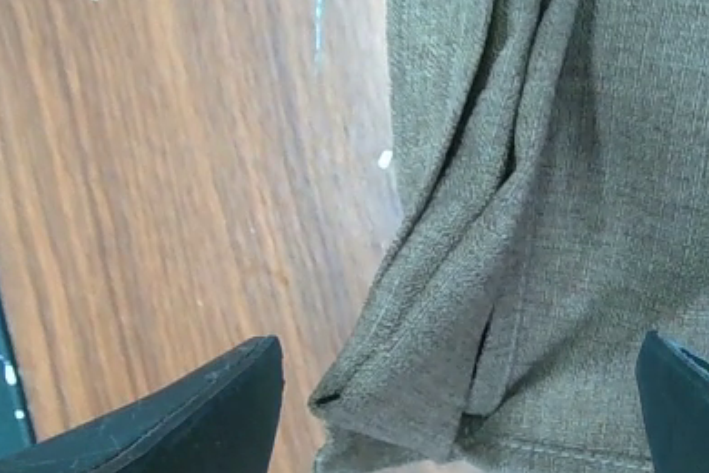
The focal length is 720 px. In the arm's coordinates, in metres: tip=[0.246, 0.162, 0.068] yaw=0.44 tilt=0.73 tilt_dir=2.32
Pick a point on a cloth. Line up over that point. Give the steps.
Cloth: pixel (604, 10)
Spot straight below the gripper: (485, 321)
Gap right in the picture ≈ 0.024 m
Gap up in the picture ≈ 0.074 m
Picture right, in the arm's axes = (cos(yaw), sin(yaw)) = (cos(0.44), sin(0.44)) = (0.905, 0.426)
Picture up, in the arm's axes = (-sin(yaw), cos(yaw)) = (-0.426, 0.905)
Move = gap right * picture right + gap up * picture up = 0.024 * (0.905, 0.426) + 0.074 * (-0.426, 0.905) = (-0.010, 0.077) m
Target = tip + move = (0.246, 0.162) + (-0.010, 0.077) = (0.236, 0.239) m
Distance to move = sqrt((-0.010)^2 + 0.077^2) = 0.078 m
Lined up to begin with (within 0.02 m)? 0.078 >= 0.02, so no
